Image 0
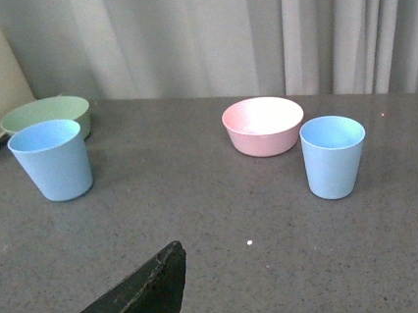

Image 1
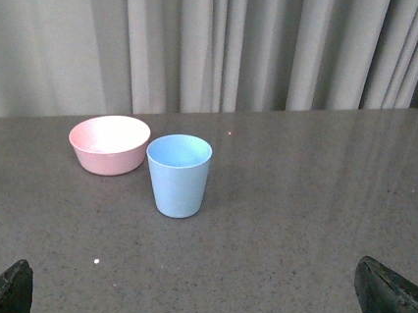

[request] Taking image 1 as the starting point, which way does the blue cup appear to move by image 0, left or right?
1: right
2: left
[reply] 1
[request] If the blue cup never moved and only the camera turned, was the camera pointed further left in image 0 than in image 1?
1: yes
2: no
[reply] 1
